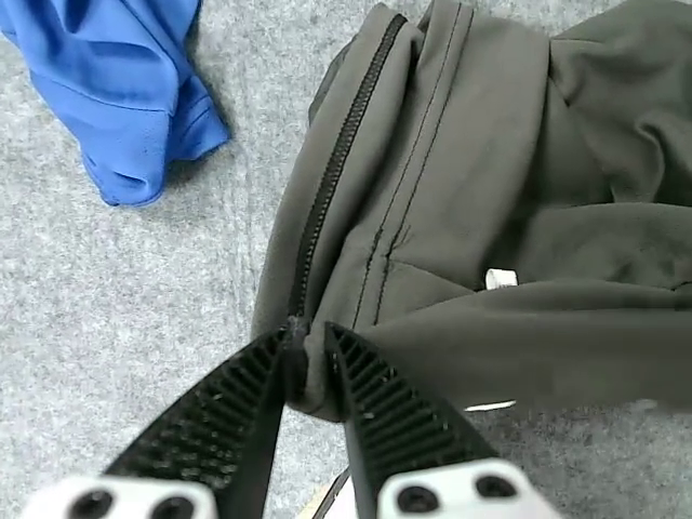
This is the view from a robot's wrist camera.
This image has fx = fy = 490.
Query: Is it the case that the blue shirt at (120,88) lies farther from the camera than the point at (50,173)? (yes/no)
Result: No
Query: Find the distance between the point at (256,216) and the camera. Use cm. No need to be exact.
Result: 27 cm
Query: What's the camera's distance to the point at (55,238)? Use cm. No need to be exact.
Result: 29 cm
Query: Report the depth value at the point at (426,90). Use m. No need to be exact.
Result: 0.21 m
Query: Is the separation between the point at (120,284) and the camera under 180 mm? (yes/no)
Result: No
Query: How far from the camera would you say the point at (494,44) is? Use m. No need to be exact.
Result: 0.21 m
